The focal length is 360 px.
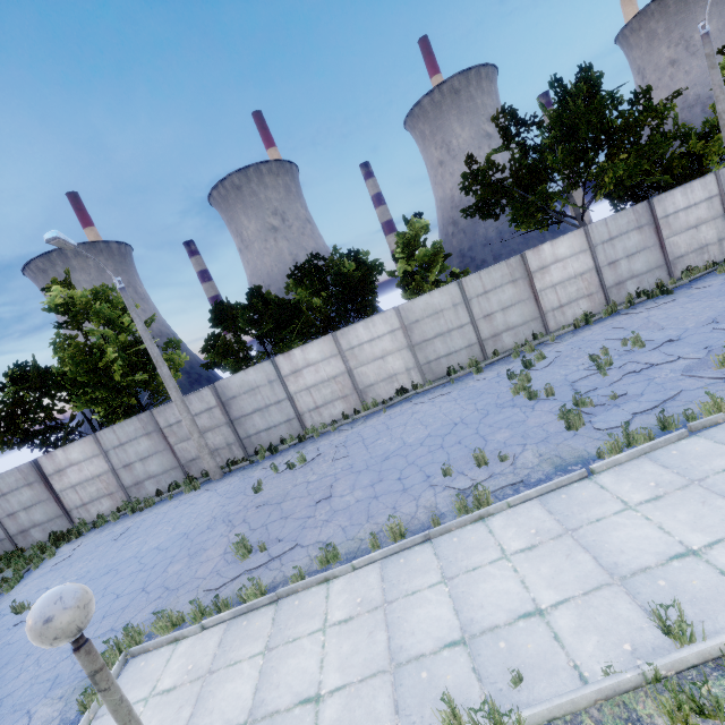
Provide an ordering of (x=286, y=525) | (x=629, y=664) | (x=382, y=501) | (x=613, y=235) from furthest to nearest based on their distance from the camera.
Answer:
(x=613, y=235) > (x=286, y=525) > (x=382, y=501) > (x=629, y=664)

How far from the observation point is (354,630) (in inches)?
210

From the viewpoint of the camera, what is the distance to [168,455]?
1636 cm

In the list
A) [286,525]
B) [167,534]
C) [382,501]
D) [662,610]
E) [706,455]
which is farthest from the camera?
[167,534]

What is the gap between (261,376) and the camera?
1596 cm

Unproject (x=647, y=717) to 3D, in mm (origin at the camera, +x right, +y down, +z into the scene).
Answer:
(2531, 3155, 3221)

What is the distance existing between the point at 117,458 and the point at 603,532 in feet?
60.2

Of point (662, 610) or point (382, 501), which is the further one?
point (382, 501)

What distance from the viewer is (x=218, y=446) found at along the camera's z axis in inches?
641

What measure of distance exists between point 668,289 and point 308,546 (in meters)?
16.2

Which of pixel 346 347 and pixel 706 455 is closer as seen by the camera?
pixel 706 455

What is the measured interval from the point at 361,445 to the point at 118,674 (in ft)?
25.5

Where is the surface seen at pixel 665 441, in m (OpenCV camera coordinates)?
(5.32, 1.38, 6.37)

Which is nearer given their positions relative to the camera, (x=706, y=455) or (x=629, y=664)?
(x=629, y=664)

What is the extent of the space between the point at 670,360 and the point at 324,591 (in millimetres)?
9804

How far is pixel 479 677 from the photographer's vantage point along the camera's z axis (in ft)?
13.3

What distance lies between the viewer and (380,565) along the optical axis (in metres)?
6.41

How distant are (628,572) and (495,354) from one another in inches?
467

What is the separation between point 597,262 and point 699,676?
1582 cm

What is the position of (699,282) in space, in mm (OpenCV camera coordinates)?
(13364, -3167, 14375)

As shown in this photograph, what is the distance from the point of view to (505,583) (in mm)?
5062

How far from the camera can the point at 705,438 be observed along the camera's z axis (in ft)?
20.2

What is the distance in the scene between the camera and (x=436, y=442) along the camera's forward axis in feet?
33.5
